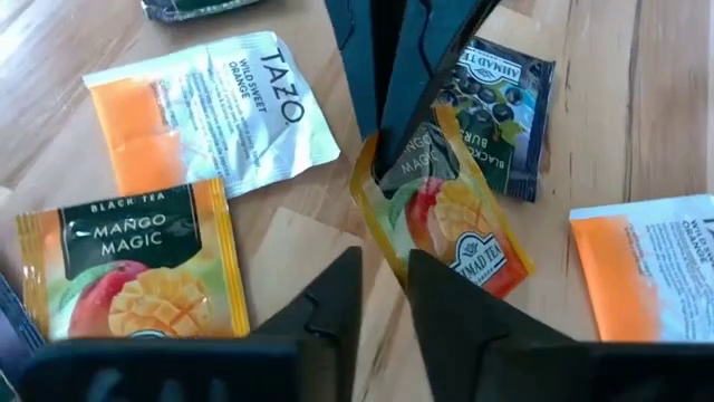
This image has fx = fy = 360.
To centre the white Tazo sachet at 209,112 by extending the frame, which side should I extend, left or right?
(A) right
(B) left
(B)
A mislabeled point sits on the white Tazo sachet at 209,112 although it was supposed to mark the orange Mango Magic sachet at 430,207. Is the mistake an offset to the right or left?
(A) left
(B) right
(A)
